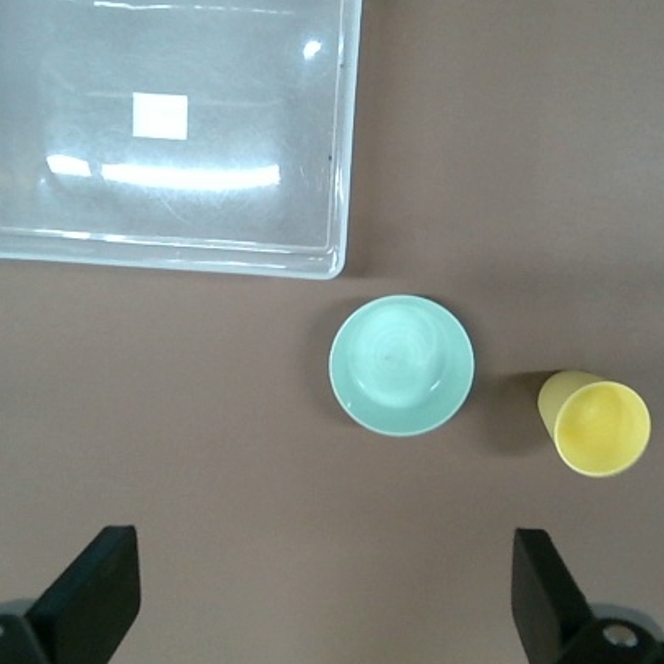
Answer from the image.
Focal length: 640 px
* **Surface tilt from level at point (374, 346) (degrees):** 1
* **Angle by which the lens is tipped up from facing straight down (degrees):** 11
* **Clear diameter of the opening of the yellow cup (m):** 0.070
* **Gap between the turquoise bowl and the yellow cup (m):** 0.060
